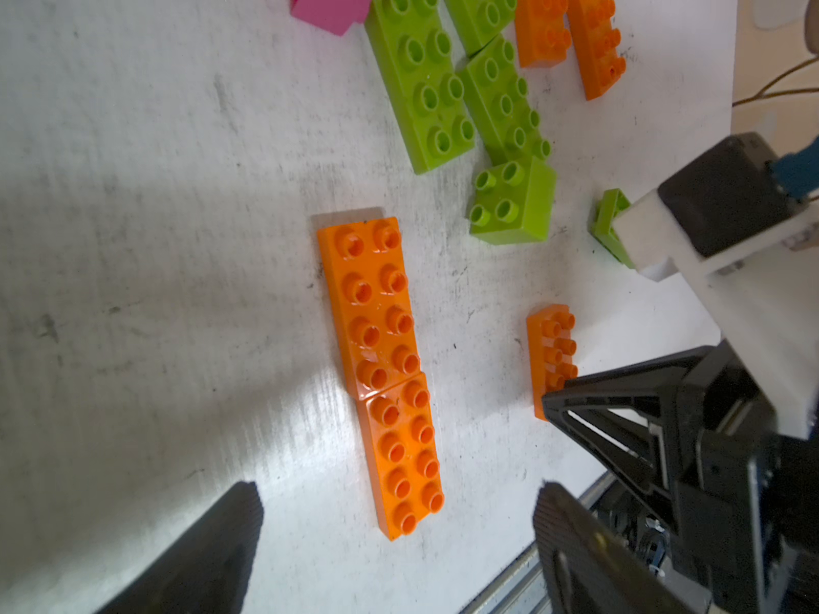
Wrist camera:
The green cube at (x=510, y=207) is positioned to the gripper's right.
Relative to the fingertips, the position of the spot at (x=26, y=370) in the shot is higher.
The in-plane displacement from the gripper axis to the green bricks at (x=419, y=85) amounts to 9 millimeters to the right and 100 millimeters up.
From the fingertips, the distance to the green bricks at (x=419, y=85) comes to 137 millimeters.
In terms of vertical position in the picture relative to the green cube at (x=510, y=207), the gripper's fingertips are further down.
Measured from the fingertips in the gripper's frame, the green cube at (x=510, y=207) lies 50 millimeters to the right, 56 millimeters up and 93 millimeters forward.
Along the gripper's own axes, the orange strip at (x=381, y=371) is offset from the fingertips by 6 millimeters to the left, 7 millimeters up and 46 millimeters forward.
